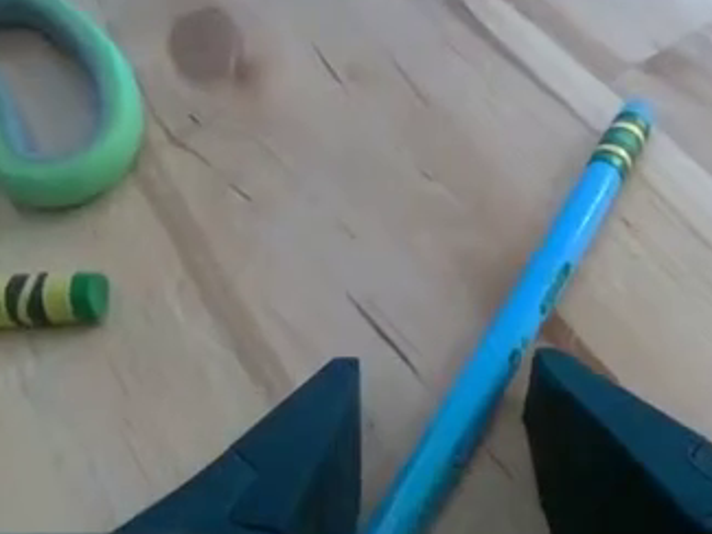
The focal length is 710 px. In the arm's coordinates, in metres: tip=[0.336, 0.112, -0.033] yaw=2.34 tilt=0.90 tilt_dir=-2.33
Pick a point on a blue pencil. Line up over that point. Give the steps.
Blue pencil: at (507, 353)
Going straight down, the gripper lands at: (448, 381)
Offset right in the image ≈ 0.008 m
Offset up in the image ≈ -0.003 m
Image right, in the arm's axes = (cos(yaw), sin(yaw)) = (cos(2.34), sin(2.34)) = (-0.696, 0.718)
Image up, in the arm's axes = (-sin(yaw), cos(yaw)) = (-0.718, -0.696)
Move = offset right × image right + offset up × image up = 0.008 × (-0.696, 0.718) + (-0.003) × (-0.718, -0.696) = (-0.003, 0.008) m
Target = tip + move = (0.336, 0.112) + (-0.003, 0.008) = (0.333, 0.120) m
Length of the move = √((-0.003)² + 0.008²) = 0.009 m
Already lined up (within 0.02 m)? 0.009 < 0.02, so yes
